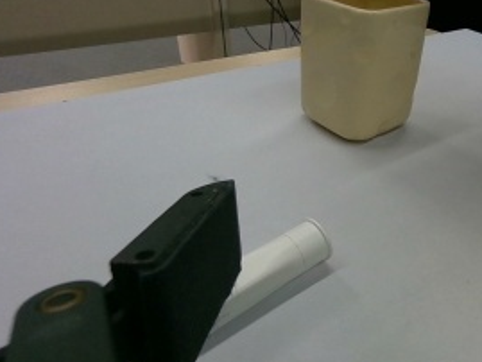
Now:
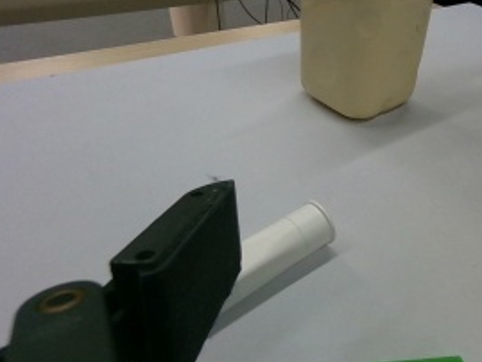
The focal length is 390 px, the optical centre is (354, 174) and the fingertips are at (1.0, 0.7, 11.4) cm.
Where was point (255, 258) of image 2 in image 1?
[253, 274]
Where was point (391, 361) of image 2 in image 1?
out of view
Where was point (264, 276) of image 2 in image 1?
[262, 292]
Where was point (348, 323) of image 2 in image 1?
[343, 336]
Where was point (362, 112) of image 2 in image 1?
[360, 133]
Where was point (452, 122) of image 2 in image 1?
[448, 143]
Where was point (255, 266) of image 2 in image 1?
[253, 282]
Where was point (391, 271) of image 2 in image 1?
[386, 286]
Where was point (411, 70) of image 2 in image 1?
[406, 94]
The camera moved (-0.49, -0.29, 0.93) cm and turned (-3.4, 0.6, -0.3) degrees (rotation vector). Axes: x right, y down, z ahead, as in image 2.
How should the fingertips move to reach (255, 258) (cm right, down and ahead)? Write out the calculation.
Same point in image 1: (253, 274)
Lens distortion: small
With the camera's turn undone = (253, 274) rotated by (3.4, -0.6, 0.3) degrees = (250, 249)
Shift in y = 249 − 258 = -9 px, too small to triangulate
Depth ≈ 18.6 cm
Right of the camera = (x − centre x) × depth ÷ focal length = (255 − 354) × 18.6 ÷ 390 = -4.7 cm
Down from the camera = (y − centre y) × depth ÷ focal length = (258 − 174) × 18.6 ÷ 390 = 4.0 cm
From the fingertips = (right, down, depth) − fingertips = (-4.7, 4.0, 18.6) − (1.0, 0.7, 11.4) = (-5.7, 3.3, 7.2) cm
Would the fingertips close on that exact spot? no
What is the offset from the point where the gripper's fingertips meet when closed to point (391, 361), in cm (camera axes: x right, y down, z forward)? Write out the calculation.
Same point in image 1: out of view, so can't triangulate
Depth ≈ 17.4 cm
Right of the camera = (x − centre x) × depth ÷ focal length = (391 − 354) × 17.4 ÷ 390 = 1.7 cm
Down from the camera = (y − centre y) × depth ÷ focal length = (361 − 174) × 17.4 ÷ 390 = 8.3 cm
From the fingertips = (right, down, depth) − fingertips = (1.7, 8.3, 17.4) − (1.0, 0.7, 11.4) = (0.7, 7.6, 6.0) cm
Would the fingertips close on that exact spot? no
